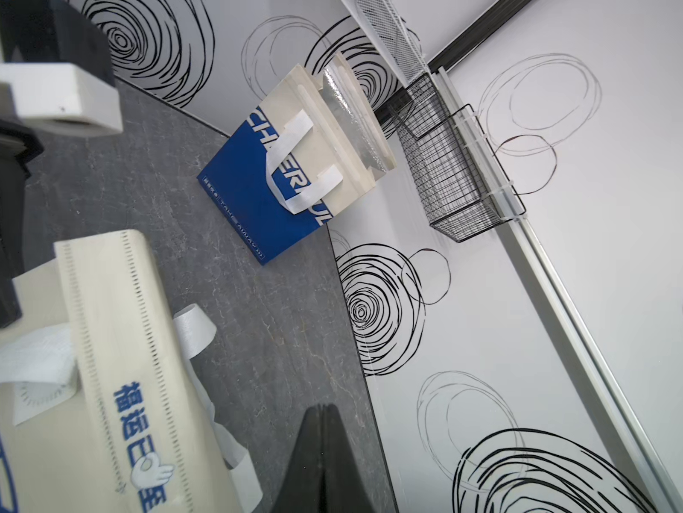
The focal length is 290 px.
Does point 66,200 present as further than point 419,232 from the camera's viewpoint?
No

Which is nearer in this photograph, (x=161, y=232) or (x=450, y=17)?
(x=161, y=232)

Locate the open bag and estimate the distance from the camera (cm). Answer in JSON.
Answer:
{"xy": [297, 168], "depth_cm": 45.0}

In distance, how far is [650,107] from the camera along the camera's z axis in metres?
0.502

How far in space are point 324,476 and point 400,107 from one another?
2.678 ft

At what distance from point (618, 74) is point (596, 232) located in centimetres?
26.1

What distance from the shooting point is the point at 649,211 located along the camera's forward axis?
0.485m

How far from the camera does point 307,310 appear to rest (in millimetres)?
622

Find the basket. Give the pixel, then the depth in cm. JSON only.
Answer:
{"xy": [451, 178], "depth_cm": 65.3}

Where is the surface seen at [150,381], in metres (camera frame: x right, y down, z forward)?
(-0.088, 0.054, 0.126)

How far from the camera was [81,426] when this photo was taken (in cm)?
12.0

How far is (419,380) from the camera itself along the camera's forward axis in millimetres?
660

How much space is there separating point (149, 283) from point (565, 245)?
640 millimetres

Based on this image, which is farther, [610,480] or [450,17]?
[450,17]

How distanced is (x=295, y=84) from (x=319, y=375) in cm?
48.1

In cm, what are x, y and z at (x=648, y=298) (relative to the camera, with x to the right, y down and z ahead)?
(46.6, 5.9, 47.3)

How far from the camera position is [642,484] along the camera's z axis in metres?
0.451

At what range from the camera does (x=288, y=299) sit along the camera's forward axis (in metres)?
0.589

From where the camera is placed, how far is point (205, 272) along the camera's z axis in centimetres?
46.0
